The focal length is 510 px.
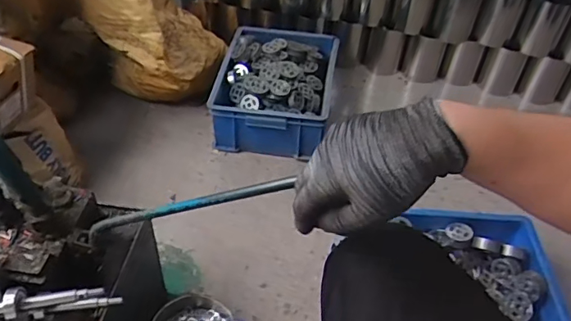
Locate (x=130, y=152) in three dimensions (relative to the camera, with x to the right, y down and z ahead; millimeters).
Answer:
(-396, -20, 1299)

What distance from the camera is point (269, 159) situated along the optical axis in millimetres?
1341

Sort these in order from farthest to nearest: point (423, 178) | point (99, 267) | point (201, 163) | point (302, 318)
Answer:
point (201, 163), point (302, 318), point (99, 267), point (423, 178)

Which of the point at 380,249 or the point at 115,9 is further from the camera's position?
the point at 115,9

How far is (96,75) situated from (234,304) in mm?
815

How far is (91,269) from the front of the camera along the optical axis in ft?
2.497

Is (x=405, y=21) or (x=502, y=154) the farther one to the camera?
(x=405, y=21)

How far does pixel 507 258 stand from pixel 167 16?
43.80 inches

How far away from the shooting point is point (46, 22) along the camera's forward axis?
121.5 cm

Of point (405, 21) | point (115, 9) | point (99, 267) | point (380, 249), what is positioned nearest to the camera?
point (380, 249)

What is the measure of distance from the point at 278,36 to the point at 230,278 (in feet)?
2.528

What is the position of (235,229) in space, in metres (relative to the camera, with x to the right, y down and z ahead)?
(-0.111, 0.153, 1.123)

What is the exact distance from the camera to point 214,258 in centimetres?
109.3

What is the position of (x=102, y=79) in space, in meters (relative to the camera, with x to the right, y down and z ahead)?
(-0.531, -0.234, 1.475)

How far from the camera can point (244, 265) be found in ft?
3.570

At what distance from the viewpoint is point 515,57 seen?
159.7 cm

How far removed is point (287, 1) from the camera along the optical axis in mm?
1716

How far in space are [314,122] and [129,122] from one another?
0.482m

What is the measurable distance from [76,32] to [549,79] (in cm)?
143.1

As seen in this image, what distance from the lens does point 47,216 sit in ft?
2.149

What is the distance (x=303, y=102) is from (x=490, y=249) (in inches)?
23.62

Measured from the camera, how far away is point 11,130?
105.6cm

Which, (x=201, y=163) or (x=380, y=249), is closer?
(x=380, y=249)
